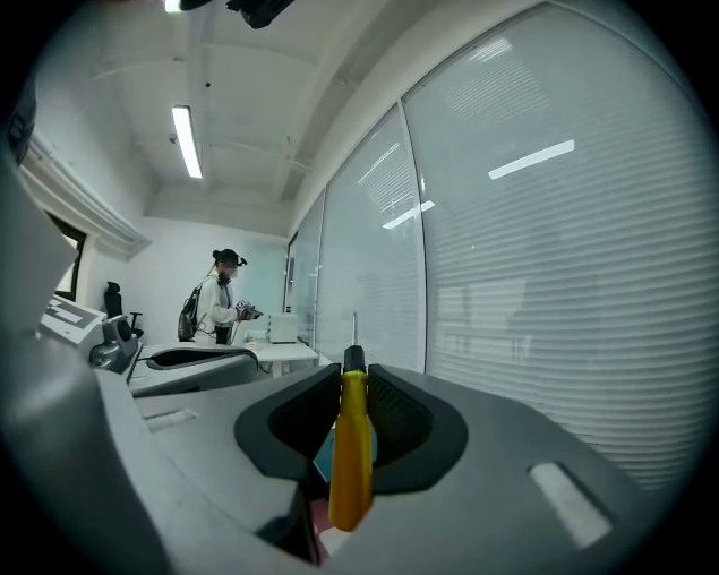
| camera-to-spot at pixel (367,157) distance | 95 cm |
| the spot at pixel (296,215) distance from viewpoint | 271 cm |
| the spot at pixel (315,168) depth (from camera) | 205 cm |
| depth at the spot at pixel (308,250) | 180 cm |
